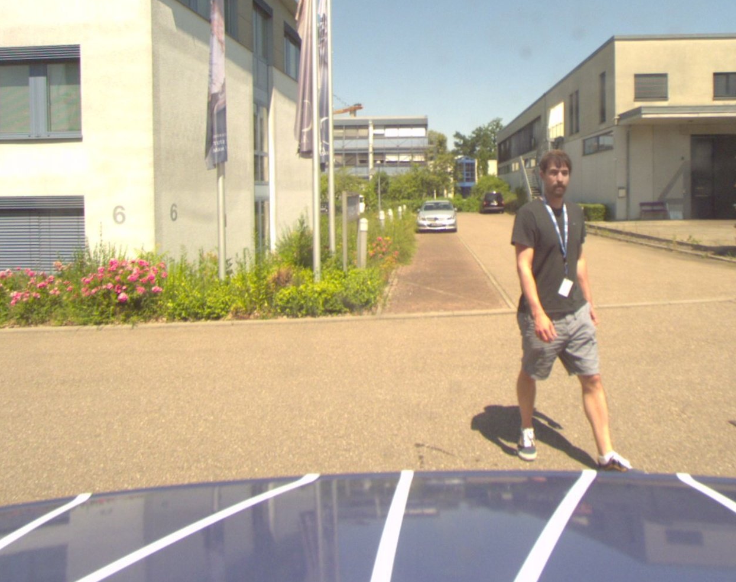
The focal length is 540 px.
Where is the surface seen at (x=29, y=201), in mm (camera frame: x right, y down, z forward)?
(-7211, -1976, 11977)

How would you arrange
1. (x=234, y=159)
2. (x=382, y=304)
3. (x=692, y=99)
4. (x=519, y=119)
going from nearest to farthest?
(x=382, y=304) < (x=234, y=159) < (x=692, y=99) < (x=519, y=119)

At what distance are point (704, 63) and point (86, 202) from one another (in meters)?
26.8

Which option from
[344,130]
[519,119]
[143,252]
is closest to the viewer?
[143,252]

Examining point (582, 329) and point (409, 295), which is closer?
point (582, 329)

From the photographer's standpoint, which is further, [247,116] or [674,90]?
[674,90]

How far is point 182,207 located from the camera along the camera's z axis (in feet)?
41.8

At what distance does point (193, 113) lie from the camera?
12.9m

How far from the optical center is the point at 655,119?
72.0 ft

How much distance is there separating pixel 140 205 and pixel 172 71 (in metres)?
3.16

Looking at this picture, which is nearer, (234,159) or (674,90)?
(234,159)

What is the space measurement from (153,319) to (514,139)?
57779 mm

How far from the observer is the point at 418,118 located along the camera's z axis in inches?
2235

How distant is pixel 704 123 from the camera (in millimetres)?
23592

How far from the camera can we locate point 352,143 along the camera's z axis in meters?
58.5

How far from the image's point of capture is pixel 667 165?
24.7 m

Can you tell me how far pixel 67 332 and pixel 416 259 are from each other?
27.3ft

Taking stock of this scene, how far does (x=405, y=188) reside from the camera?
4791 centimetres

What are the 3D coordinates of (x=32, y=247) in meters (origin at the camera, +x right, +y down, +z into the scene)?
(-7.25, -1.03, 12.30)

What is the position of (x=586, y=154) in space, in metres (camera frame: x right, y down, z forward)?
(12.98, -7.99, 30.01)

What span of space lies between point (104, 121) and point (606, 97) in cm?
2449

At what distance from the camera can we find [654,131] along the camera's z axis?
24500 mm

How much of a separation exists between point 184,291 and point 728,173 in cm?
2681
